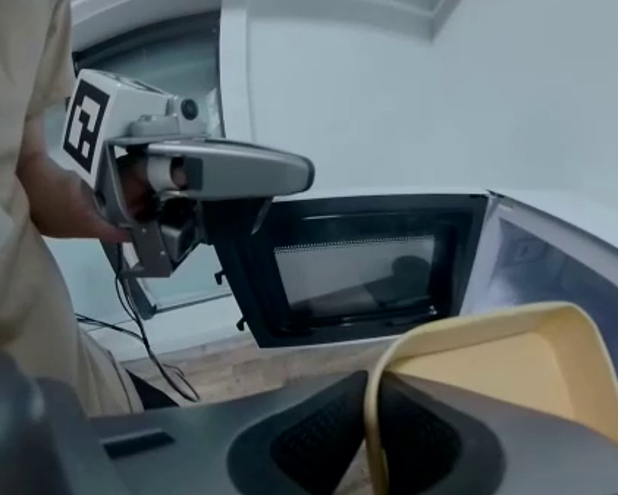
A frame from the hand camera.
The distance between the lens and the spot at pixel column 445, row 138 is 36.2 inches.
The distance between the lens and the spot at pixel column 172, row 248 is 6.9 inches.
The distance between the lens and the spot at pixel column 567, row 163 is 14.8 inches.
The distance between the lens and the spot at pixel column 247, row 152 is 5.2 inches.
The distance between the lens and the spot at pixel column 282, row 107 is 36.6 inches.
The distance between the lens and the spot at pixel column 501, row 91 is 21.7 inches.
